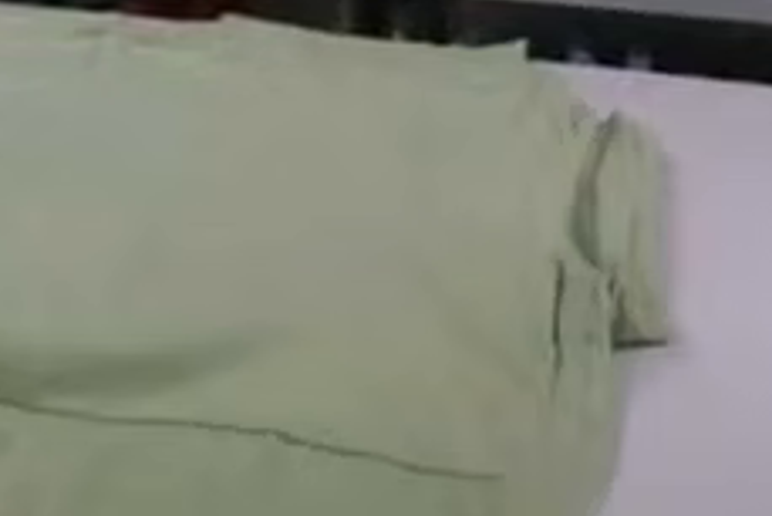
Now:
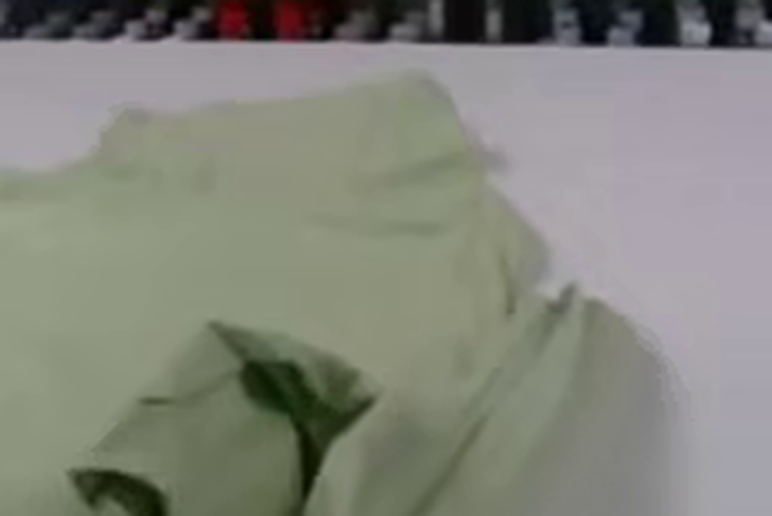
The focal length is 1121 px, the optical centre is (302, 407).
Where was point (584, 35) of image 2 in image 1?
hidden
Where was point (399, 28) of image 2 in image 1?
hidden
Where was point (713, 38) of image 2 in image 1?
hidden
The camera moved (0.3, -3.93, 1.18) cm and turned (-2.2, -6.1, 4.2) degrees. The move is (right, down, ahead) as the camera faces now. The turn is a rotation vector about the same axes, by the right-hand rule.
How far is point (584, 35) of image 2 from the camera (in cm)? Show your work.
Match in image 1: hidden, so can't triangulate
Depth ≈ 137.3 cm
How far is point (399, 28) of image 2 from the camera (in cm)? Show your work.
Match in image 1: hidden, so can't triangulate
Depth ≈ 141.1 cm
